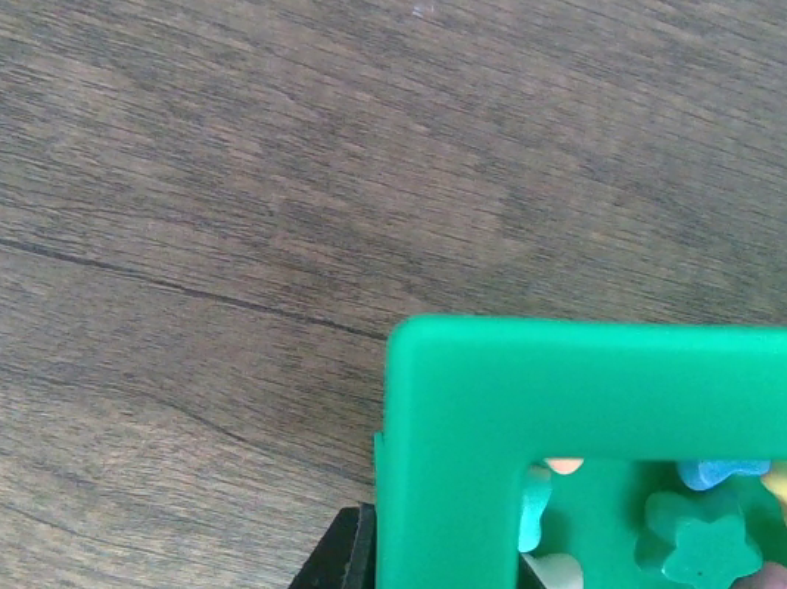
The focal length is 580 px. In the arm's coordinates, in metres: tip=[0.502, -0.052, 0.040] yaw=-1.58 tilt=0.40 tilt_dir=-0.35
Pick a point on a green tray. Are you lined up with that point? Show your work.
Green tray: at (490, 396)
Where the gripper would land: (398, 485)
Offset right in the picture ≈ 0.002 m
Offset up in the picture ≈ 0.031 m
Picture right, in the arm's axes = (cos(yaw), sin(yaw)) = (cos(-1.58), sin(-1.58)) = (-0.009, -1.000)
Picture up, in the arm's axes = (-sin(yaw), cos(yaw)) = (1.000, -0.009)
Move = offset right × picture right + offset up × picture up = 0.002 × (-0.009, -1.000) + 0.031 × (1.000, -0.009) = (0.031, -0.002) m
Target = tip + move = (0.502, -0.052) + (0.031, -0.002) = (0.533, -0.054) m
Length of the move = √(0.031² + (-0.002)²) = 0.031 m
Lined up (within 0.02 m)? 0.031 ≥ 0.02, so no
